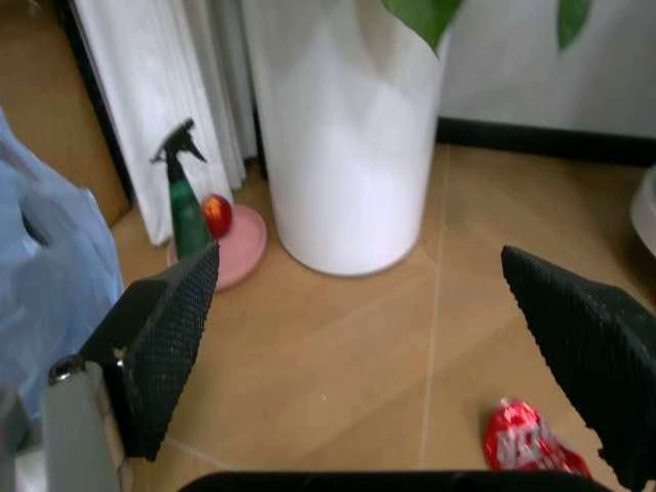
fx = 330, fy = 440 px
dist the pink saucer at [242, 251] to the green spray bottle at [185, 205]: 140 mm.
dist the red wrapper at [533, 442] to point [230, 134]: 763 mm.
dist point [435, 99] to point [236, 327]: 472 mm.
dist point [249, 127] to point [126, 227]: 378 mm.
